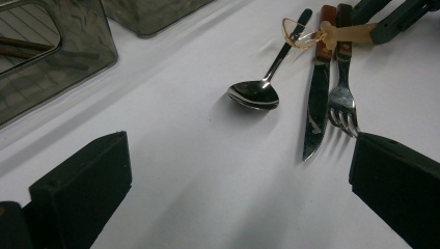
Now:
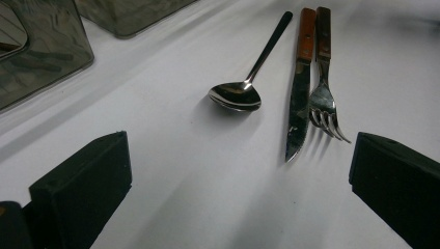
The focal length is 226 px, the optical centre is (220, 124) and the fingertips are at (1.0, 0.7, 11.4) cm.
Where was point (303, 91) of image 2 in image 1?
[322, 90]
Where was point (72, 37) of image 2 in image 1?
[98, 38]
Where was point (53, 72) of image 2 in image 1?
[81, 70]
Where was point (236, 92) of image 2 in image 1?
[254, 91]
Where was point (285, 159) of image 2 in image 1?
[303, 157]
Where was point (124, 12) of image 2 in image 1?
[145, 12]
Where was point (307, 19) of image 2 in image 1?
[328, 16]
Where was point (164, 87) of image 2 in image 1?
[184, 85]
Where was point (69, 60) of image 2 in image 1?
[95, 59]
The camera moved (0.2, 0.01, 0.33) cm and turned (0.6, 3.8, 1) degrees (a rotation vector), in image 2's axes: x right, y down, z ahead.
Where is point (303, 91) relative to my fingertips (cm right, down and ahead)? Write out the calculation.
Same point in image 1: (322, 90)
Lens distortion: small
With the camera's turn undone = (322, 90) rotated by (-0.6, -3.8, -1) degrees = (304, 92)
Disparity in x = 304 - 303 = 1 px, too small to triangulate
Depth by eye ≈ 17.7 cm
Right of the camera = (x - centre x) · depth / focal length = (303 - 220) · 17.7 / 226 = 6.5 cm
Down from the camera = (y - centre y) · depth / focal length = (91 - 124) · 17.7 / 226 = -2.6 cm
From the fingertips = (right, down, depth) - fingertips = (6.5, -2.6, 17.7) - (1.0, 0.7, 11.4) = (5.5, -3.3, 6.3) cm
Is that point where the fingertips would close? no
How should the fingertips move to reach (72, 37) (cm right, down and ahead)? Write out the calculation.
Same point in image 1: (98, 38)
Lens distortion: small
With the camera's turn undone = (98, 38) rotated by (-0.6, -3.8, -1) degrees = (77, 40)
Disparity in x = 77 - 72 = 5 px, too small to triangulate
Depth by eye ≈ 14.9 cm
Right of the camera ≈ -9.9 cm
Down from the camera ≈ -5.8 cm
From the fingertips = (right, down, depth) - fingertips = (-9.9, -5.8, 14.9) - (1.0, 0.7, 11.4) = (-10.9, -6.5, 3.5) cm
Is that point where the fingertips would close? no
